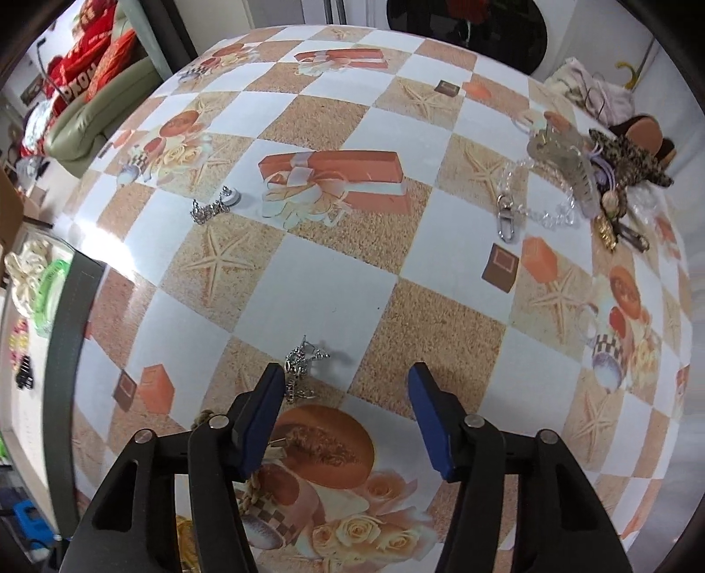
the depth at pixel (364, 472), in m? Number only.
0.114

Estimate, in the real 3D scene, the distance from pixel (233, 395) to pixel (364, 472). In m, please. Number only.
0.077

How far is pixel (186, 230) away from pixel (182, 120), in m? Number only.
0.153

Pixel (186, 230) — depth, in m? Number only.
0.153

